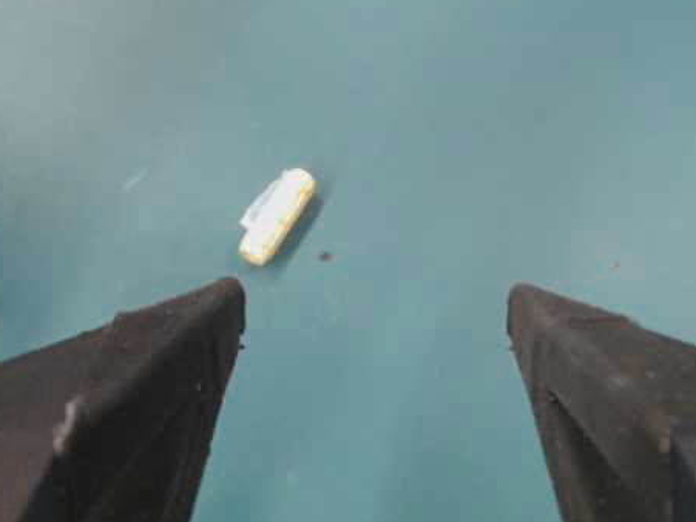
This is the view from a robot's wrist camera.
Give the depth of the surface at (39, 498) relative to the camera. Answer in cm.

8.7 centimeters from the camera.

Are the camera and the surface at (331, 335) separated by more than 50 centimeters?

no

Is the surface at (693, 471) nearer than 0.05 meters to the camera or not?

no

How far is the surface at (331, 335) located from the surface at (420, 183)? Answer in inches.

Straight line: 1.9 inches.

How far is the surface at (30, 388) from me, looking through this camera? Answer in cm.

10.4 centimeters from the camera.

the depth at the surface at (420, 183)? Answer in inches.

Maybe 10.2 inches.

